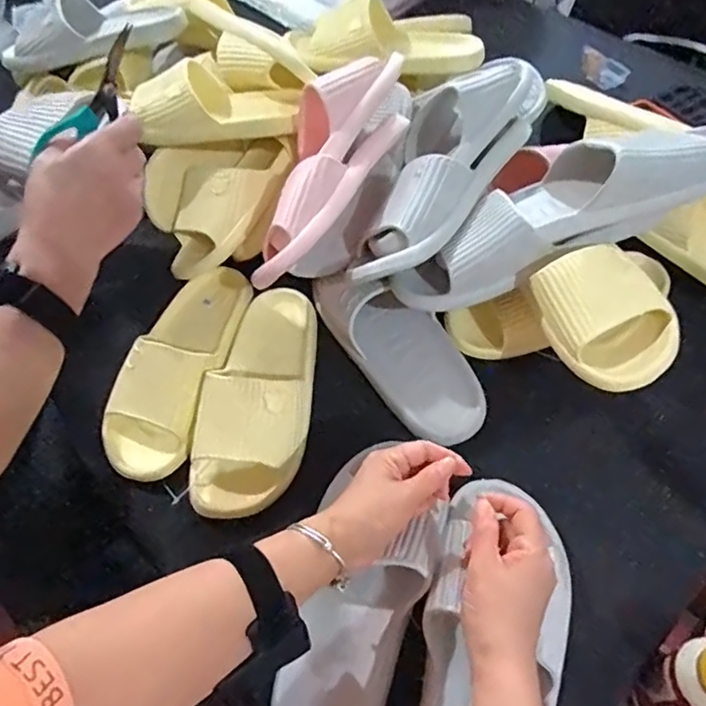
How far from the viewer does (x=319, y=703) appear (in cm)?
42.8

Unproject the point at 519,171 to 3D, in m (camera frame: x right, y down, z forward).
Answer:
(0.196, -0.214, 0.660)

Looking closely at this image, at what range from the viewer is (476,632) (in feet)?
1.19

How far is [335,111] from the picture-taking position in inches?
21.84

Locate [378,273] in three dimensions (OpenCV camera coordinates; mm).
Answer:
(24, -72, 511)

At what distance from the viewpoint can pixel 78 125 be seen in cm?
43.4

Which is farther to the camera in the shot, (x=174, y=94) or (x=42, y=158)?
(x=174, y=94)

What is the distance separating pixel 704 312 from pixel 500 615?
0.41m

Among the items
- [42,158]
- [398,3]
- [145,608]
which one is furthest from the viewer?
[398,3]

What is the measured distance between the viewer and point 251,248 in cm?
64.8

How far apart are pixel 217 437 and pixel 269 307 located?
167 mm

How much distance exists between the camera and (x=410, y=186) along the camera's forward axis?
1.766ft

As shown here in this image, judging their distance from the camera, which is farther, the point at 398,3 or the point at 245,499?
the point at 398,3

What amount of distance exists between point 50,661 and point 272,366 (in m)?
0.34

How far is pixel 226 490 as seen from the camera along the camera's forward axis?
52.0 centimetres

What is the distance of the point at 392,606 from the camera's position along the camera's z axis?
1.487ft

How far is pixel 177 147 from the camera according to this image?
644 millimetres

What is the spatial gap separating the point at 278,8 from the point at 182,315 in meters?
0.66

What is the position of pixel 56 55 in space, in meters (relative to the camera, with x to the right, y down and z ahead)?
(-0.393, -0.395, 0.744)

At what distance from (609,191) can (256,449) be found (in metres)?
0.39

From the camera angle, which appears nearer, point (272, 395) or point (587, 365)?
point (587, 365)

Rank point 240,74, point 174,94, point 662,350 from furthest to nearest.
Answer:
point 240,74
point 174,94
point 662,350

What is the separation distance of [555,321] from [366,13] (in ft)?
1.60
